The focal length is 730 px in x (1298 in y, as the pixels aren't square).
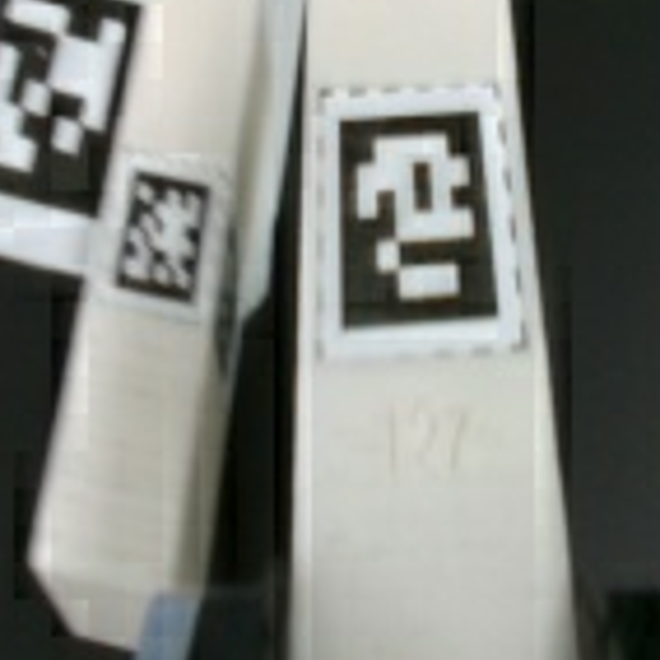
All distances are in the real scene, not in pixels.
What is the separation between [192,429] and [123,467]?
0.015 m

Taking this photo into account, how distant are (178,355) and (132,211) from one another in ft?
0.085

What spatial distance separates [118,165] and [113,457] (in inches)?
1.74

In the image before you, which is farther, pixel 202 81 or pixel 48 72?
pixel 48 72

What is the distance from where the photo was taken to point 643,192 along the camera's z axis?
0.729 feet

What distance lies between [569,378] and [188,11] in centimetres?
12.1

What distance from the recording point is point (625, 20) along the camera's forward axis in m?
0.241

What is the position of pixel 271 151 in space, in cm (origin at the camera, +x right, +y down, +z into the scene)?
(-1.8, -3.1, 22.4)

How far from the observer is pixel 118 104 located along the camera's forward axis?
0.769 feet

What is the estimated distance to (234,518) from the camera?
0.642 ft

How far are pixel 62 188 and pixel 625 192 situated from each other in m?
0.172

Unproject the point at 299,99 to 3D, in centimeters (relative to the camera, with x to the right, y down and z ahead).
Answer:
(-1.0, -4.1, 23.1)

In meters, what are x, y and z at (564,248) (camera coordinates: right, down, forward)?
(0.071, -0.014, 0.217)

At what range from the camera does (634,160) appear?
0.739 ft

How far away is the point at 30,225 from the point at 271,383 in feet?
0.255

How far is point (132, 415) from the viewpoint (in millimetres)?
170

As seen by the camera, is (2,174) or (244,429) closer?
(244,429)

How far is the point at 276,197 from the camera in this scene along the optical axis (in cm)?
22.0

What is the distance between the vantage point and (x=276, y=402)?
204 millimetres

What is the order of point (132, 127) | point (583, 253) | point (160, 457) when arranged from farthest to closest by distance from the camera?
1. point (583, 253)
2. point (132, 127)
3. point (160, 457)

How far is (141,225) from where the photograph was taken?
183 mm

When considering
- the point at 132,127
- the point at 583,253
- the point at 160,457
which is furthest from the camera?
the point at 583,253

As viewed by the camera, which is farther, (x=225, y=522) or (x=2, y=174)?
(x=2, y=174)
